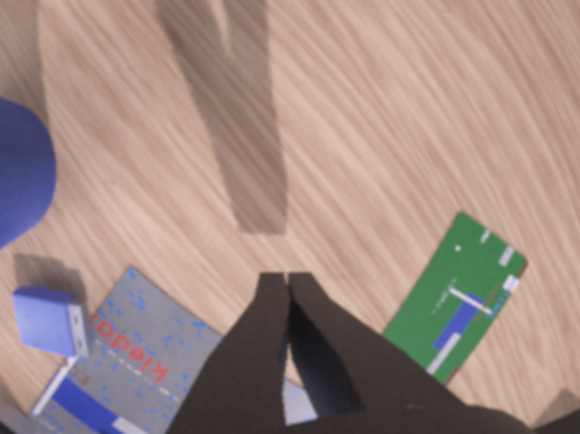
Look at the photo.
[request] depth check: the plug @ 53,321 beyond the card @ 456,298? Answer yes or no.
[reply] no
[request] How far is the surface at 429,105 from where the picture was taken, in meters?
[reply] roughly 0.133 meters
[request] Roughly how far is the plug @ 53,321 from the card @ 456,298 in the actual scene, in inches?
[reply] roughly 7.1 inches
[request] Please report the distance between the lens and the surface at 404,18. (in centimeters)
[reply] roughly 12.6 centimeters
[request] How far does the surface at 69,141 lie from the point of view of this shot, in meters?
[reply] roughly 0.126 meters
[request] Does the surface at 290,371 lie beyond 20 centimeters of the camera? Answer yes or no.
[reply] no
